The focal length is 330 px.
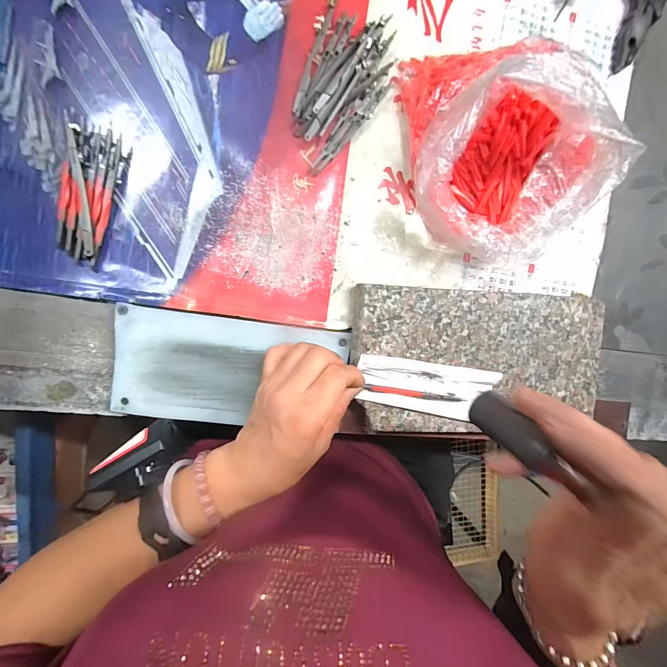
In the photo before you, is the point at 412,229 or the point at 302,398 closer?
the point at 302,398

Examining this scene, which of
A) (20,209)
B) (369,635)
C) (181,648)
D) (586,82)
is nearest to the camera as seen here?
(181,648)

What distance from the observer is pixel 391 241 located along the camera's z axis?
0.307m

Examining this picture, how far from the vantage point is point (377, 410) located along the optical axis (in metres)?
0.295

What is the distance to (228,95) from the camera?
278mm

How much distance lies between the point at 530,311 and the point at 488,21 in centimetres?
27.3

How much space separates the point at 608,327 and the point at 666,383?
3.82 inches

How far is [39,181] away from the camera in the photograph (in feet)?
0.860

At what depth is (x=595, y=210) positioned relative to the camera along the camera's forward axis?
0.333 m

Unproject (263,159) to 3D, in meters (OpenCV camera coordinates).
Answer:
(-0.061, -0.152, 0.286)

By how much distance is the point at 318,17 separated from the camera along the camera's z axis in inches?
11.07

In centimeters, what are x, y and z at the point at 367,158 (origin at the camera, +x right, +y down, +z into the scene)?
(3.1, -16.0, 30.0)

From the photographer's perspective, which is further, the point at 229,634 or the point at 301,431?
the point at 301,431

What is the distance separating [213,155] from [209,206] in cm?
4.3

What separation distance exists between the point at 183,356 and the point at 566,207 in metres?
0.347

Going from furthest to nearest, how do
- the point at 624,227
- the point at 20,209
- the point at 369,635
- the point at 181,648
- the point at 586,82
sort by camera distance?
the point at 624,227 → the point at 20,209 → the point at 586,82 → the point at 369,635 → the point at 181,648

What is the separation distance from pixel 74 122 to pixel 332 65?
0.212 meters

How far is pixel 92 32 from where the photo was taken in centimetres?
25.9

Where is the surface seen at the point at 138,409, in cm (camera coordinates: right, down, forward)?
(-16.6, 6.4, 27.9)

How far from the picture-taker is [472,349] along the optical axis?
0.993ft

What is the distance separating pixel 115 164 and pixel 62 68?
0.269 ft

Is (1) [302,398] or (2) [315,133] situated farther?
(2) [315,133]

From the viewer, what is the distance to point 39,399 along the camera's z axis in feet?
0.908
